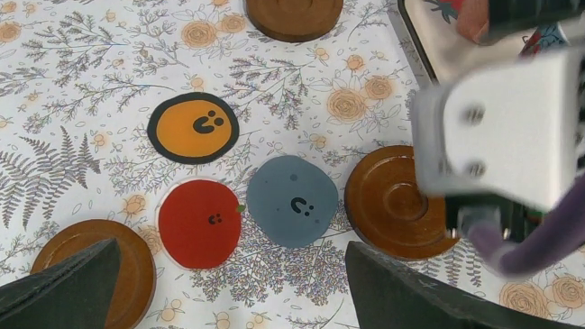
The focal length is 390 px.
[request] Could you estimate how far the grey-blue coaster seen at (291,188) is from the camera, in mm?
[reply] approximately 365 mm
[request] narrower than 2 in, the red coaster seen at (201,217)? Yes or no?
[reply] no
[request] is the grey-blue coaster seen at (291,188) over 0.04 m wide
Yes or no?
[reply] yes
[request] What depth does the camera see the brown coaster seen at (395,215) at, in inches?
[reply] approximately 13.8 in
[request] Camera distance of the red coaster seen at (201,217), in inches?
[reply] approximately 14.1 in
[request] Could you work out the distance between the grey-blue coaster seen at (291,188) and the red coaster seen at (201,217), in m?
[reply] approximately 0.089 m
